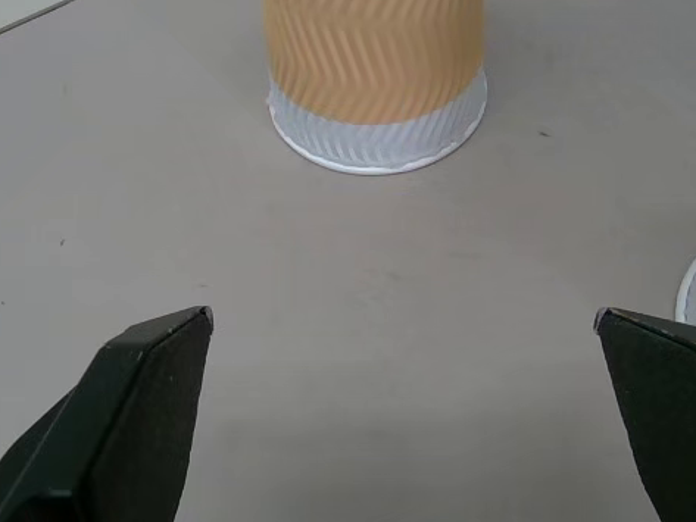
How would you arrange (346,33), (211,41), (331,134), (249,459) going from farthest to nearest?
(211,41)
(331,134)
(346,33)
(249,459)

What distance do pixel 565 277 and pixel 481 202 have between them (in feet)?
0.11

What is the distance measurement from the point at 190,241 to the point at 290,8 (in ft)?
0.23

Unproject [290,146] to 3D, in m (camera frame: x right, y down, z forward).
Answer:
(-0.019, -0.037, 0.193)

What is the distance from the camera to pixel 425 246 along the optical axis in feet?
0.55

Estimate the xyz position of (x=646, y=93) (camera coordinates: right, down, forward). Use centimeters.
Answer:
(9.8, -5.5, 19.1)

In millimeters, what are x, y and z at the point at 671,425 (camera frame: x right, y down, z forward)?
(45, 23, 79)

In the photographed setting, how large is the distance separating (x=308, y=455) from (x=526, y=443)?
49 millimetres

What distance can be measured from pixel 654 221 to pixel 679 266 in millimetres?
16

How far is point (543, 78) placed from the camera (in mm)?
199

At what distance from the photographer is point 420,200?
176mm

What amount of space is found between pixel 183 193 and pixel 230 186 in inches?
0.60

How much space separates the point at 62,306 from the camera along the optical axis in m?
0.17

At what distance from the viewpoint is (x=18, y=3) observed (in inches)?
10.13

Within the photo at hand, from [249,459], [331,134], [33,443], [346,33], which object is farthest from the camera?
[331,134]

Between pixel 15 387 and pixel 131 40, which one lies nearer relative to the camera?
pixel 15 387

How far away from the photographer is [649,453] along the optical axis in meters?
0.08

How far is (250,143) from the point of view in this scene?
196mm

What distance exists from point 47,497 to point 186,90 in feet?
0.59

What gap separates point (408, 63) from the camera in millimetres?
166

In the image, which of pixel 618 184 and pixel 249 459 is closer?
pixel 249 459

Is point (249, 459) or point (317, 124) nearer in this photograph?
point (249, 459)

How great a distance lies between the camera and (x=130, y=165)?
0.20 metres
